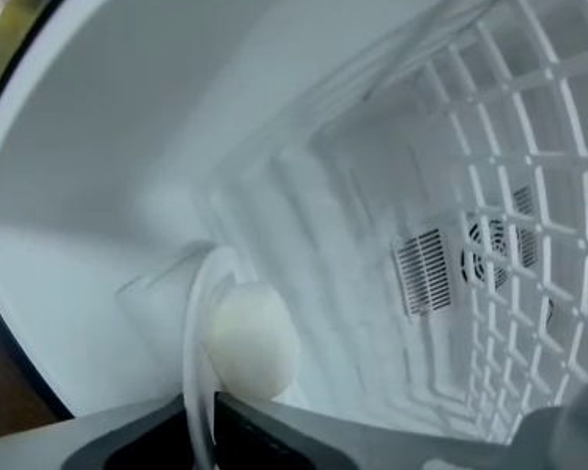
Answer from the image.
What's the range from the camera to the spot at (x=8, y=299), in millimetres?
The camera is 37 mm from the spot at (x=8, y=299).
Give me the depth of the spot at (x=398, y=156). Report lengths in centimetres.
Approximately 23.0 cm.
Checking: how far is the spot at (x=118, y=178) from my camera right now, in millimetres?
80 mm or so.
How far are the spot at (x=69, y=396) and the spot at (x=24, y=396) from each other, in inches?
roughly 2.2 in
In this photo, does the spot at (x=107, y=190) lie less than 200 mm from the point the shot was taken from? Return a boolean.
true
